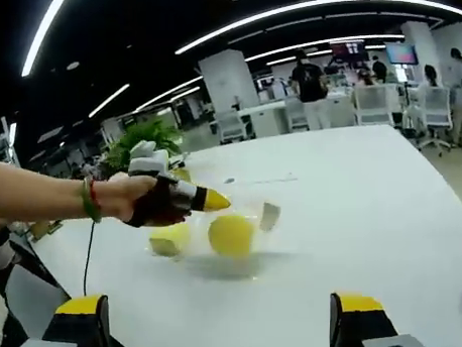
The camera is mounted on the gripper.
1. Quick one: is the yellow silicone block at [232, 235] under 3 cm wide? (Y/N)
N
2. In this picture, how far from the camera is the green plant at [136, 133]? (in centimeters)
approx. 91.0 cm
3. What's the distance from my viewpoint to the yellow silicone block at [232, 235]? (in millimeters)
approx. 354 mm
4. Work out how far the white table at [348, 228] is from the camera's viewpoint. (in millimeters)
approx. 352 mm
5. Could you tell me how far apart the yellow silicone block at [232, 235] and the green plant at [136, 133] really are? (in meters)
approx. 0.789 m
